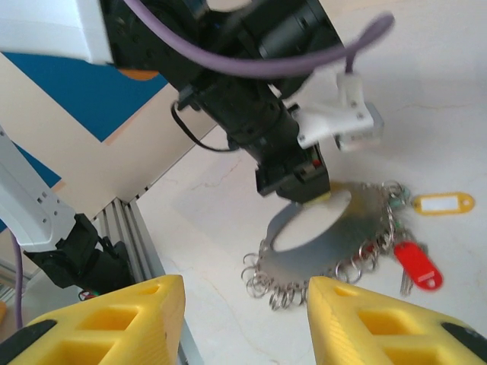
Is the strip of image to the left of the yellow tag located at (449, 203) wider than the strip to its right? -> Yes.
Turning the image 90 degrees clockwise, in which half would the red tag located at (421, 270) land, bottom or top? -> Bottom.
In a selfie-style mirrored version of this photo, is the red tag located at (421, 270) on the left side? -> Yes.
